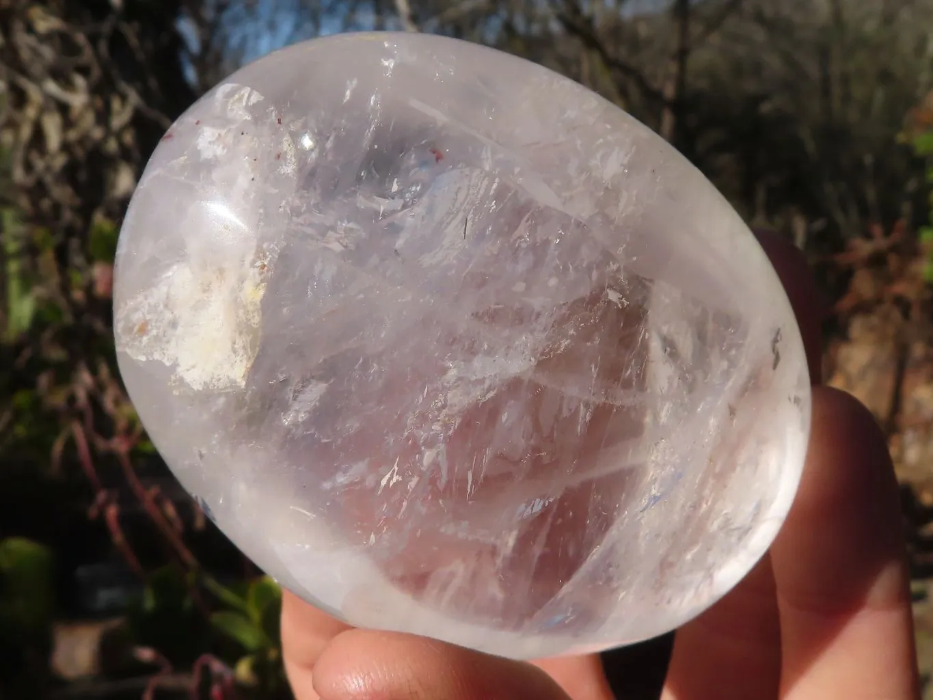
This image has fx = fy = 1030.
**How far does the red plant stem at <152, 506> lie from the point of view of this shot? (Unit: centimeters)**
35.6 centimeters.

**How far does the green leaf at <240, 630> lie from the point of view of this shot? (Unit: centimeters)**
33.7 centimeters.

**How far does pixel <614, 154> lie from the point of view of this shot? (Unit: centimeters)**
22.9 centimeters.

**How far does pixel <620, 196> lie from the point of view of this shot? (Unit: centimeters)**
22.7 centimeters.

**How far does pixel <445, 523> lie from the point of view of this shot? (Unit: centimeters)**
22.9 centimeters.

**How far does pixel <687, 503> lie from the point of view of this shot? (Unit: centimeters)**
22.9 centimeters.

